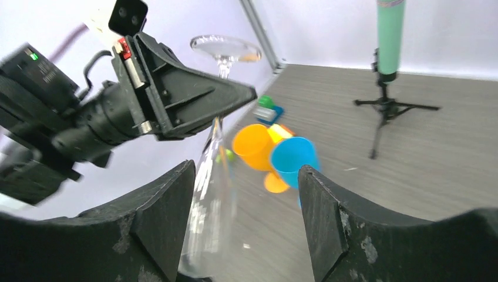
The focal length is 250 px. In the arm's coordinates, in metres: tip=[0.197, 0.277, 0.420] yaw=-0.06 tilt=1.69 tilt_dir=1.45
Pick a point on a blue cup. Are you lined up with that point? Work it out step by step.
Blue cup: pixel (293, 155)
Spot straight below the gripper: below the picture
Gap right in the picture: about -0.045 m
Gap up in the picture: about 0.260 m
Picture right, in the arm's axes = (cos(yaw), sin(yaw)) = (cos(-0.06), sin(-0.06)) = (0.998, -0.060)
Picture up, in the arm's axes = (-sin(yaw), cos(yaw)) = (0.060, 0.998)
Move = gap right * picture right + gap up * picture up = -0.045 * (0.998, -0.060) + 0.260 * (0.060, 0.998) = (-0.029, 0.262) m
Goal = tip + move = (0.197, 0.277) + (-0.029, 0.262) = (0.168, 0.539) m
Distance to move = sqrt((-0.029)^2 + 0.262^2) = 0.264 m
Lined up (within 0.02 m)? 0.264 >= 0.02, so no
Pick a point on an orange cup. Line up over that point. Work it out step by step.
Orange cup: pixel (253, 144)
Spot straight below the gripper: below the picture
Gap right in the picture: about -0.133 m
Gap up in the picture: about 0.333 m
Picture right, in the arm's axes = (cos(yaw), sin(yaw)) = (cos(-0.06), sin(-0.06)) = (0.998, -0.060)
Picture up, in the arm's axes = (-sin(yaw), cos(yaw)) = (0.060, 0.998)
Move = gap right * picture right + gap up * picture up = -0.133 * (0.998, -0.060) + 0.333 * (0.060, 0.998) = (-0.113, 0.340) m
Goal = tip + move = (0.197, 0.277) + (-0.113, 0.340) = (0.084, 0.617) m
Distance to move = sqrt((-0.113)^2 + 0.340^2) = 0.358 m
Lined up already (within 0.02 m)? 0.358 >= 0.02, so no
